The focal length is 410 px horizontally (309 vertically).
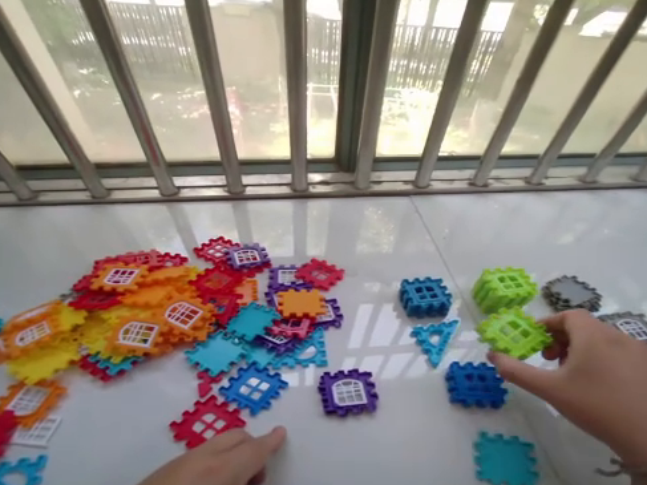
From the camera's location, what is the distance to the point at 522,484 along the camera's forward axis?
0.320 metres

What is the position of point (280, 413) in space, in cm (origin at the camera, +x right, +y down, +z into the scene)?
(-3.9, 20.9, 37.0)

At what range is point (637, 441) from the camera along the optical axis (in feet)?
0.800

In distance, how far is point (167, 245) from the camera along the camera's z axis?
69.8cm

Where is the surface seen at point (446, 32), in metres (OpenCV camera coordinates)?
(2.098, -4.676, 7.209)

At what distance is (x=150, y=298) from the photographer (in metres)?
0.436

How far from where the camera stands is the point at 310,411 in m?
0.370

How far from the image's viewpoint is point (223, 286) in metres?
0.485

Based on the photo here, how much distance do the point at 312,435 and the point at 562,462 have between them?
0.724ft

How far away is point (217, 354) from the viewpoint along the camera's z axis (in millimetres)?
415

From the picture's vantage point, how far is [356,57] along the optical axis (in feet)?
1.817

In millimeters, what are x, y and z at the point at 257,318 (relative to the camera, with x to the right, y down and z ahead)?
(-71, 109, 442)

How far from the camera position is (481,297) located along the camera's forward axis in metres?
0.464
